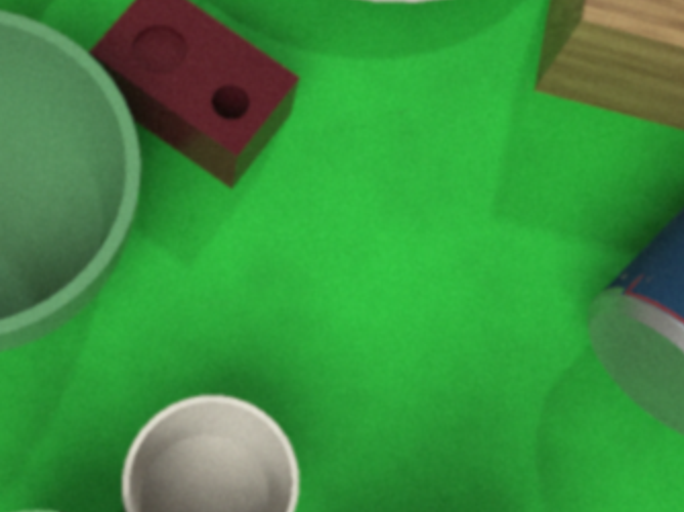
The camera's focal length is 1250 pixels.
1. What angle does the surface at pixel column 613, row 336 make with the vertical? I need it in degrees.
Approximately 0°
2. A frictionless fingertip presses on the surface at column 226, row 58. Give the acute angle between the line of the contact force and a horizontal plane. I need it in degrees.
Approximately 90°
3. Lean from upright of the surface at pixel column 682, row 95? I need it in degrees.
Approximately 0°
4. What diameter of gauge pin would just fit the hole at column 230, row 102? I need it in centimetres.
Approximately 1.3 centimeters
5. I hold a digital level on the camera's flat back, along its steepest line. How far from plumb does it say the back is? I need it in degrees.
Approximately 71°
